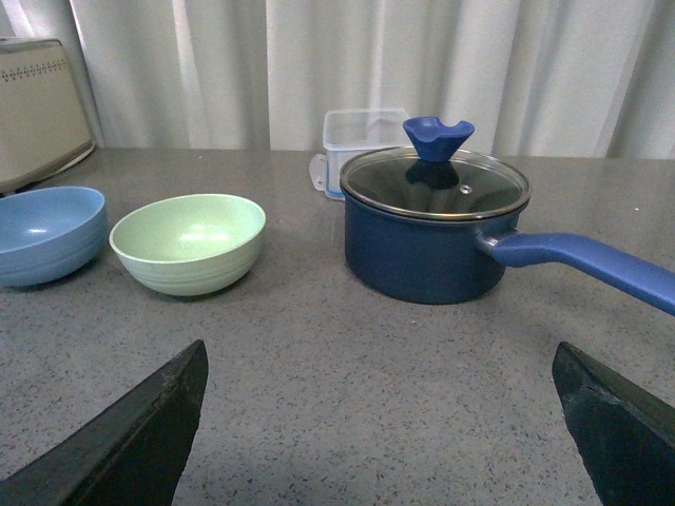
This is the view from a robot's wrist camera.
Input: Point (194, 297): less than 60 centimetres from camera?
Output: yes
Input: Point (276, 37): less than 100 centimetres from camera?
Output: yes
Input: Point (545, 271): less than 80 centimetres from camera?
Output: yes
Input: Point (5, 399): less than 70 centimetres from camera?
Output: yes
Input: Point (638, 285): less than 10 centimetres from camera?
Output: no
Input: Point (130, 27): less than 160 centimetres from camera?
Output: yes
